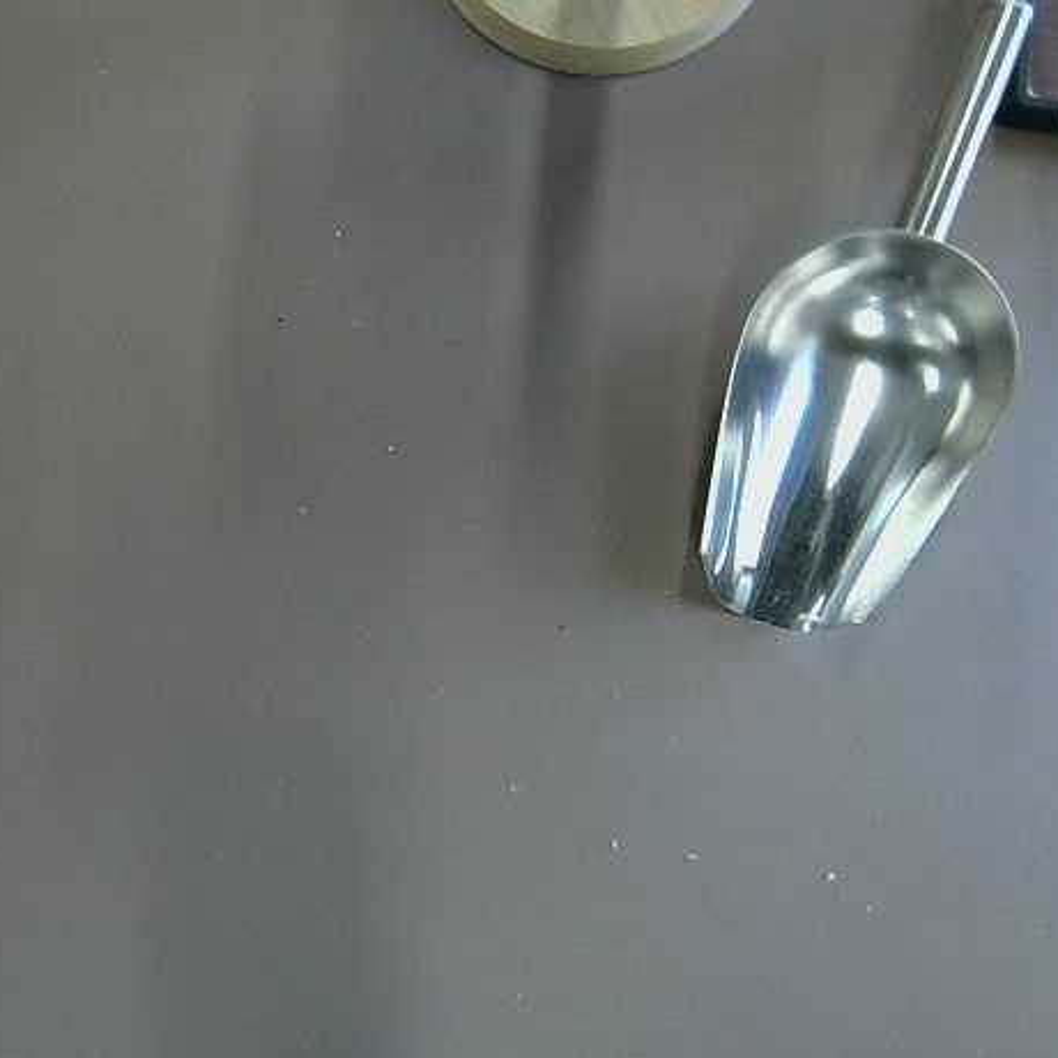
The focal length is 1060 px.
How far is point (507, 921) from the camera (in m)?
0.400
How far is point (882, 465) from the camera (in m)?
0.394
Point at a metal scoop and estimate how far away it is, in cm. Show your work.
Position in the image: (863, 449)
Edges: (800, 257), (1013, 385)
Size in pixels = sqrt((1013 - 800)^2 + (385 - 257)^2) = 249 px
True size: about 8.9 cm
Depth = focal length * true size / size in pixels = 1060 * 8.9 / 249 = 37.9 cm
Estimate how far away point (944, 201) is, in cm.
38.6
